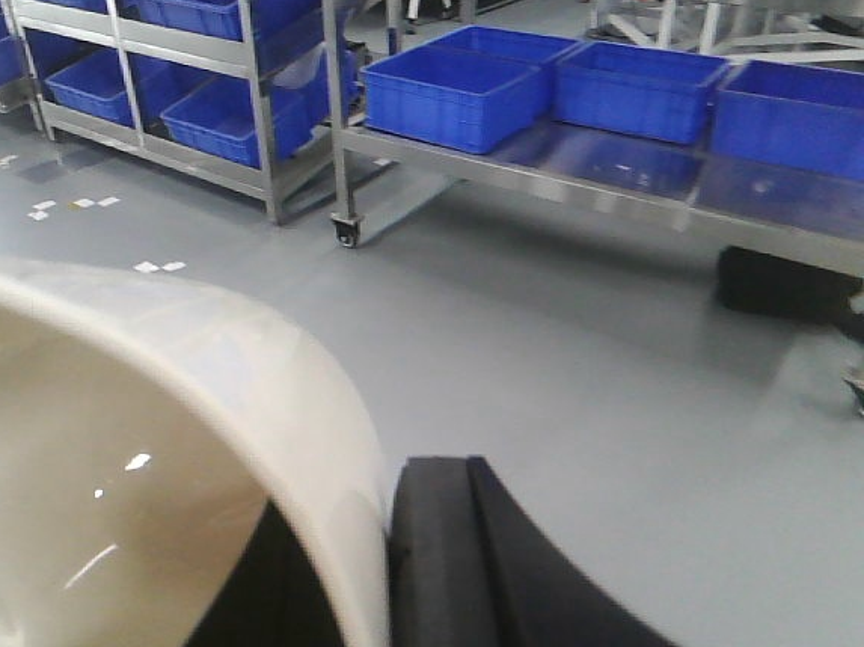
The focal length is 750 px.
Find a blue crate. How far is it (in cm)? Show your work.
Position in the image: (620, 88)
Opposite edges: (557, 79), (710, 102)
Span in the image = √((710 - 557)² + (102 - 79)²) = 155 px
Physical span ≈ 39.7 cm
Distance from the camera = focal length · physical span / span in the image = 750 · 39.7 / 155 = 192.1 cm
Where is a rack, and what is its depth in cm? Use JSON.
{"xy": [798, 216], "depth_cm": 156.2}
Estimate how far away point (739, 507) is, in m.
1.375
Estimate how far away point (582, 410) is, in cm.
160.9
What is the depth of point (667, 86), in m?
1.885
